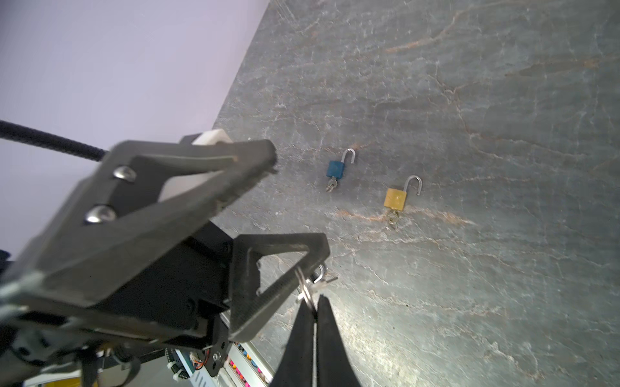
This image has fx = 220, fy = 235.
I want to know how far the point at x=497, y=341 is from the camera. around 0.216 metres
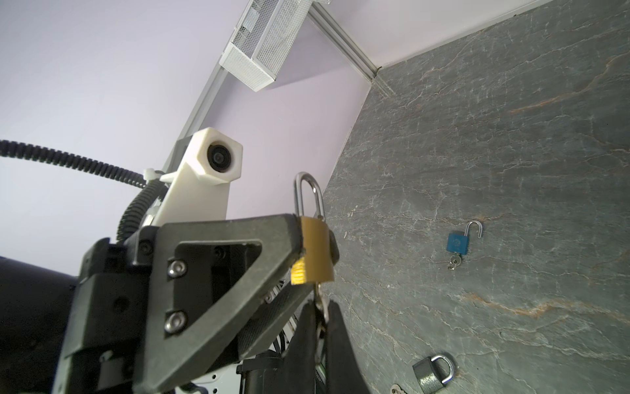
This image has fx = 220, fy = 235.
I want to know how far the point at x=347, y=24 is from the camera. around 0.644 metres
